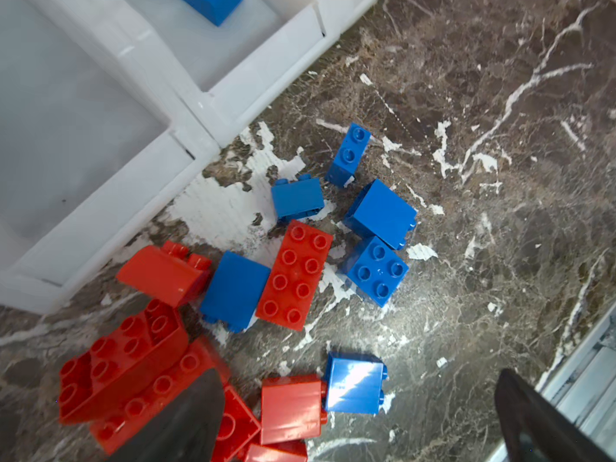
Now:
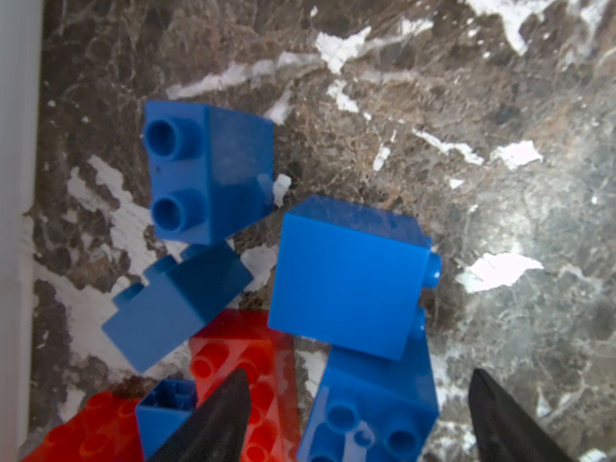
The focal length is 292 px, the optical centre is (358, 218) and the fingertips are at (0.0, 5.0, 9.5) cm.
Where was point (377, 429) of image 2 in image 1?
[389, 264]
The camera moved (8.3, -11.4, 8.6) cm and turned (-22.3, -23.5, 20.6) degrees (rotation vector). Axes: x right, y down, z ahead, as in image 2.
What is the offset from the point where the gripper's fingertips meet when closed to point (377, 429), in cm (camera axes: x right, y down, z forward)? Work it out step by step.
Match in image 1: (389, 264)
Lens distortion: small
Corrected for the turn = (389, 264) rotated by (22.3, 23.5, -20.6) degrees = (520, 106)
Parallax in y = 106 - 429 = -323 px
Pixels from centre = 106 - 218 = -112 px
Depth = (focal length * move down - pixels from centre * move ahead) / parallax = (292 * (-11.4) - (-112) * 8.6) / (-323) = (-3328.8 - (-963.2)) / (-323) = -2365.6 / (-323) = 7.3 cm
Right of the camera ~ 0.5 cm
Down from the camera ~ 5.0 cm
Offset = (right, down, depth) - fingertips = (0.5, 5.0, 7.3) - (0.0, 5.0, 9.5) = (0.5, 0.0, -2.2) cm
Would closing now pinch that exact spot? maybe
